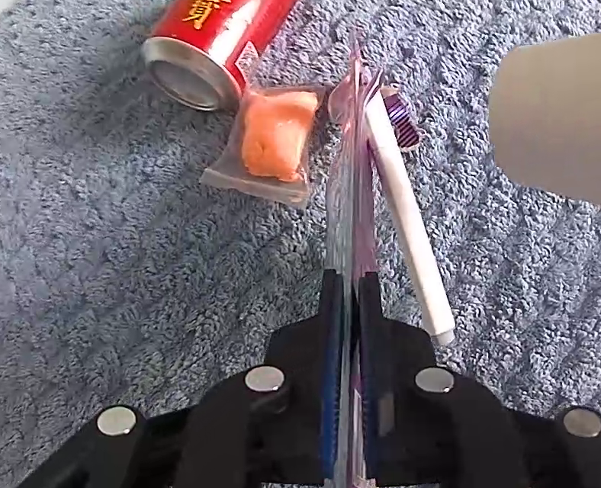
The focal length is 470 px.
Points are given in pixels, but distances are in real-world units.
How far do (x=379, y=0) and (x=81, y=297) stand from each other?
26.6cm

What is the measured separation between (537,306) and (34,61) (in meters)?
0.41

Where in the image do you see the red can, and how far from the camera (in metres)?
(229, 17), 0.224 metres

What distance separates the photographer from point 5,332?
0.26 metres

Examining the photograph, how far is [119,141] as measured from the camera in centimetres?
28.2

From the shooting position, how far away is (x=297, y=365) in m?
0.09

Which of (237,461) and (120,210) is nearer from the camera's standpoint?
(237,461)

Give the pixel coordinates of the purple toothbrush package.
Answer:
(357,191)

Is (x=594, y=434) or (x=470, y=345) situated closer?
(x=594, y=434)

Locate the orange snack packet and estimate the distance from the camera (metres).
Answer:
[272, 146], 0.239 metres

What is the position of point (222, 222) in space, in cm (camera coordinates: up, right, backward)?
(1.1, -4.2, -25.2)

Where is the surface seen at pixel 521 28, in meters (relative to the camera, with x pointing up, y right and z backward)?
(0.135, 0.139, -0.252)

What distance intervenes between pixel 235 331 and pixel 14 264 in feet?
0.54

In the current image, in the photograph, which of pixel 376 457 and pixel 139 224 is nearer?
pixel 376 457

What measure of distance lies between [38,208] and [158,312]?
0.396 ft

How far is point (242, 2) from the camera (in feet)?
0.74

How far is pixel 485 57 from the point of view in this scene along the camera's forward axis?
24.9 centimetres

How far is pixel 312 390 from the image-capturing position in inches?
3.33

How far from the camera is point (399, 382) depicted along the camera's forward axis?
0.270 feet

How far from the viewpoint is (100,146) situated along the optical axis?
0.28 metres
